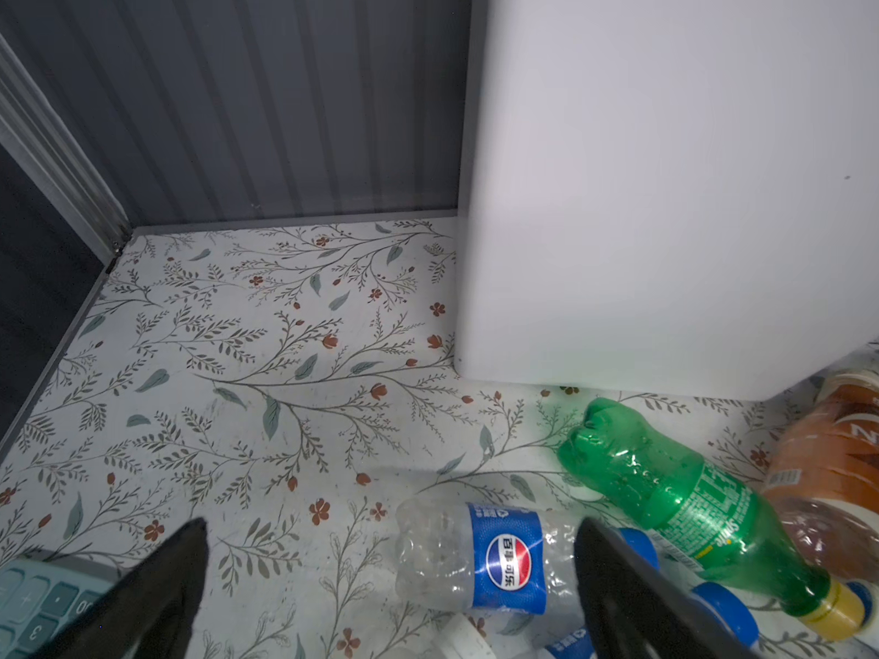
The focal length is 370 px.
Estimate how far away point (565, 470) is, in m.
0.29
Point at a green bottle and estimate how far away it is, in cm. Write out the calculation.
Position in the image: (719, 525)
Edge pixels: (689, 565), (746, 485)
Apparent size = √((746 - 689)² + (565 - 485)²) = 98 px
True size ≈ 5.7 cm
Distance from the camera = focal length × true size / apparent size = 370 × 5.7 / 98 = 21.5 cm
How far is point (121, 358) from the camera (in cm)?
37.8
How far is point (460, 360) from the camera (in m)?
0.32
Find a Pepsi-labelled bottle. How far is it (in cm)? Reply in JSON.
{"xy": [478, 557], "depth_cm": 21.4}
